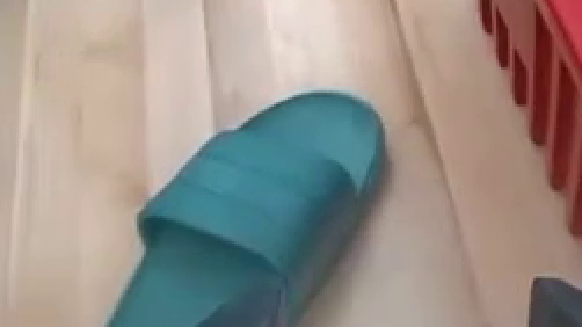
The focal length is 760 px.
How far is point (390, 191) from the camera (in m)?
0.46
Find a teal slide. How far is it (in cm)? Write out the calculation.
Location: (246, 223)
Opposite edges: (143, 214), (301, 315)
Size in pixels = √((301 - 143)² + (315 - 214)²) = 188 px
Actual size ≈ 10.0 cm
Distance from the camera = focal length · actual size / size in pixels = 760 · 10.0 / 188 = 40.4 cm
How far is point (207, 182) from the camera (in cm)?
40.5
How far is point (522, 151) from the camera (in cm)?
45.7
